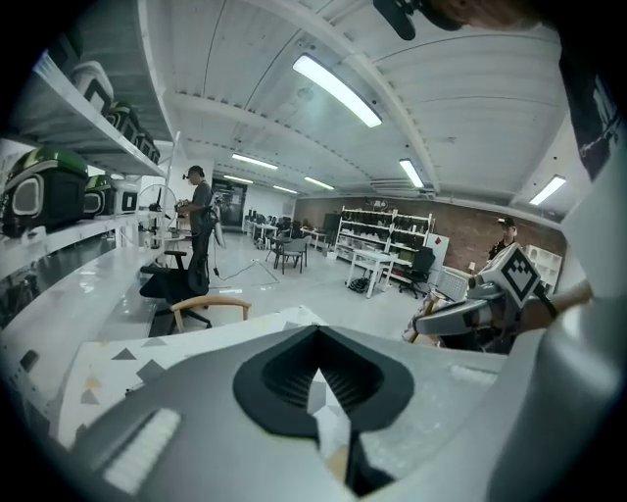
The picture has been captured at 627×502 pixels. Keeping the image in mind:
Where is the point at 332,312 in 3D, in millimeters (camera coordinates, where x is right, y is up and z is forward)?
(248, -822, 1923)

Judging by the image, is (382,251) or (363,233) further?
(363,233)

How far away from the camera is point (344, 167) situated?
3542mm

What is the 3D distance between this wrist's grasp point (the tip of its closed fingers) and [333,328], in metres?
0.012

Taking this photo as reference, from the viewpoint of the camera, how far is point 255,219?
521.0cm

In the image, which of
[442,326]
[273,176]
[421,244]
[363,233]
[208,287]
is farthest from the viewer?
[273,176]

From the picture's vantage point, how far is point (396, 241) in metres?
3.809

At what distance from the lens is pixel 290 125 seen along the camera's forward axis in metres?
2.215

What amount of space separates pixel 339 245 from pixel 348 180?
2.280 m

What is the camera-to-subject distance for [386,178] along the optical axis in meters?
3.775

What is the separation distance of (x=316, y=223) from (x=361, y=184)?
2189 mm

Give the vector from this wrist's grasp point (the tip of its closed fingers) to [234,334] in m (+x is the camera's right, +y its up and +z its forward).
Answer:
(-0.246, -0.195, 0.269)

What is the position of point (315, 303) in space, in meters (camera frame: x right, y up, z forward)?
(0.023, -0.746, 2.074)

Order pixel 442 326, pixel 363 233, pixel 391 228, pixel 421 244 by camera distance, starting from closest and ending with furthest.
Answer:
pixel 442 326 → pixel 421 244 → pixel 391 228 → pixel 363 233

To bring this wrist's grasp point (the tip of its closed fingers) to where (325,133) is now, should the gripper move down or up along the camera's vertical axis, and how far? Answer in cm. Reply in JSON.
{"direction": "up", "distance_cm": 228.8}

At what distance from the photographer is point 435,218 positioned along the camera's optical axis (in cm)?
332.9

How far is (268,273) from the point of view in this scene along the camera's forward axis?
9.217ft

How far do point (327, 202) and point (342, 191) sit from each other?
27.62 inches

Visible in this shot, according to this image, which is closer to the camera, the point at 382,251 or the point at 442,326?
the point at 442,326

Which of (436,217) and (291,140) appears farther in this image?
(436,217)

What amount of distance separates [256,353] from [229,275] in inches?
106.36

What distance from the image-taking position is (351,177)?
4.368 m

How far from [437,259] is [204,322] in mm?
4374

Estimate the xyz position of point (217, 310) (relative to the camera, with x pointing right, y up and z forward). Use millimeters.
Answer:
(-1093, -657, 1428)

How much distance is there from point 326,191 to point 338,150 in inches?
108.16

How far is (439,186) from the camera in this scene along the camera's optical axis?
2.970 meters

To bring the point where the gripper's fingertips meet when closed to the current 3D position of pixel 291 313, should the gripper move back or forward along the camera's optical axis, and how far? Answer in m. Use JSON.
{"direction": "forward", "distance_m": 0.444}
